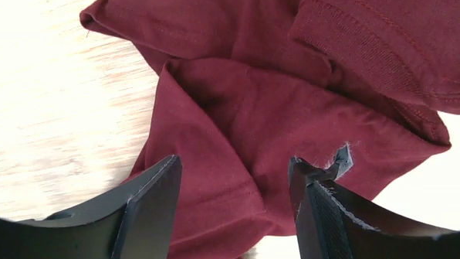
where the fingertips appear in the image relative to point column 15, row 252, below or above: above
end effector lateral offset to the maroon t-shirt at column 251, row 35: right: 1.1 cm
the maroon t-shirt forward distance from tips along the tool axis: 9.1 cm
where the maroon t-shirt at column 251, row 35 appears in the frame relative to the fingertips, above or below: above
